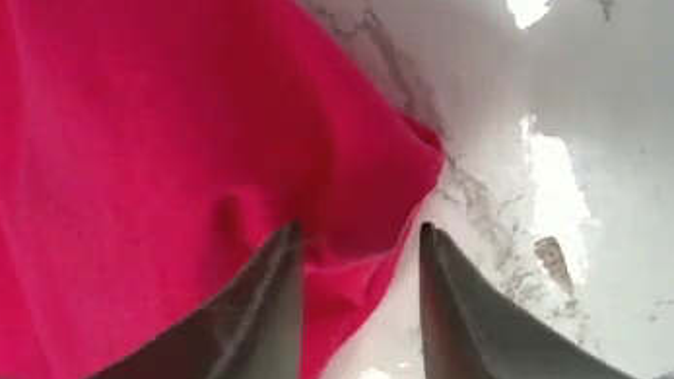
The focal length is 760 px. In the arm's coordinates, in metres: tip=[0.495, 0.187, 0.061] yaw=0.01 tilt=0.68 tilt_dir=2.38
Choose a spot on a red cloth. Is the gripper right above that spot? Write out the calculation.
Red cloth: at (51, 109)
Where the gripper would land: (412, 198)
Offset right in the picture ≈ -0.084 m
Offset up in the picture ≈ 0.014 m
Picture right, in the arm's axes = (cos(yaw), sin(yaw)) = (cos(0.01), sin(0.01)) = (1.000, 0.010)
Picture up, in the arm's axes = (-sin(yaw), cos(yaw)) = (-0.010, 1.000)
Move = offset right × picture right + offset up × picture up = -0.084 × (1.000, 0.010) + 0.014 × (-0.010, 1.000) = (-0.084, 0.013) m
Goal = tip + move = (0.495, 0.187) + (-0.084, 0.013) = (0.411, 0.200) m
Distance to move = √((-0.084)² + 0.013²) = 0.085 m
Lined up (within 0.02 m)? 0.085 ≥ 0.02, so no
